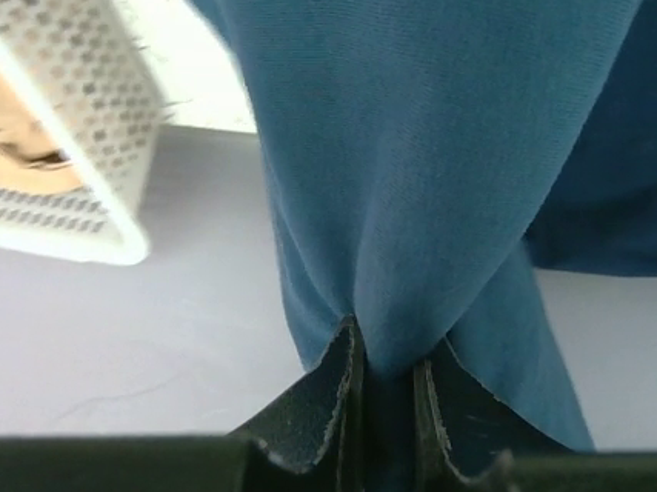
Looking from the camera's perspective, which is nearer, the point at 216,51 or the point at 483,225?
the point at 483,225

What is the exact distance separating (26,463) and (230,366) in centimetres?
34.8

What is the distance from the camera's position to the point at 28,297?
0.442 meters

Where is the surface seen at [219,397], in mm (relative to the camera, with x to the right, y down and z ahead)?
(-63, 89, 364)

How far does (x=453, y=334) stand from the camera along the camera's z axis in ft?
0.387

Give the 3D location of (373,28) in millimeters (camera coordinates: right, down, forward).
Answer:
(7, -36, 100)

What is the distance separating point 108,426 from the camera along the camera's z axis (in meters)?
0.368

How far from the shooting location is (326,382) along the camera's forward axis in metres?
0.099

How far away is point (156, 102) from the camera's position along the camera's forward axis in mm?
417

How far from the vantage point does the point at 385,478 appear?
107 millimetres

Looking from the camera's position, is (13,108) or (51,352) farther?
(51,352)

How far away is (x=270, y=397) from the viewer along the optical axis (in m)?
0.358

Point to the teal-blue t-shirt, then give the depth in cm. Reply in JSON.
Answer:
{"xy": [422, 108], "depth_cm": 9.9}

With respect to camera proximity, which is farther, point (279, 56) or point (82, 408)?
point (82, 408)

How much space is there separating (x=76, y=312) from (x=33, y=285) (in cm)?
4.7

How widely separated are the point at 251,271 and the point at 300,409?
33.3 cm

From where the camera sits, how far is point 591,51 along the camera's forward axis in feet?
0.317

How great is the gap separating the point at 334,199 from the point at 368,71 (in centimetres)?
2.3
